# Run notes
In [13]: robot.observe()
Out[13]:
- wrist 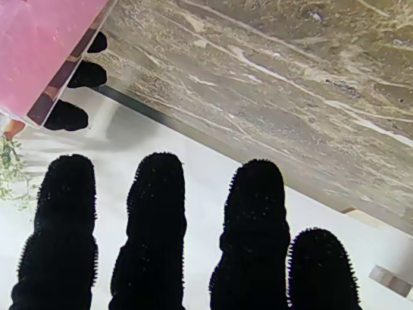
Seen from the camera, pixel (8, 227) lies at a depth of 26.0 inches.
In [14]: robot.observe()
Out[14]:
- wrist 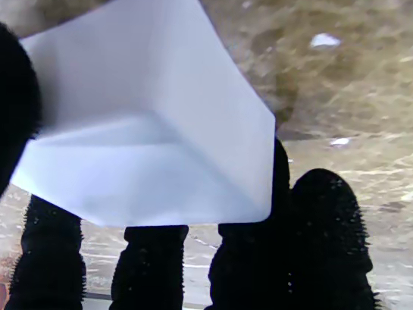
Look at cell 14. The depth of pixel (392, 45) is 3.8 inches.
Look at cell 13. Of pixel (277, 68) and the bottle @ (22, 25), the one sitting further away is pixel (277, 68).
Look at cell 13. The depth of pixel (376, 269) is 23.2 inches.
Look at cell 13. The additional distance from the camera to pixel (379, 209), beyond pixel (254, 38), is 8.2 inches.
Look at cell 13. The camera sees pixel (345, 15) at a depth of 7.5 inches.
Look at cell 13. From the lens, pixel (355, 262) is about 23.4 inches away.
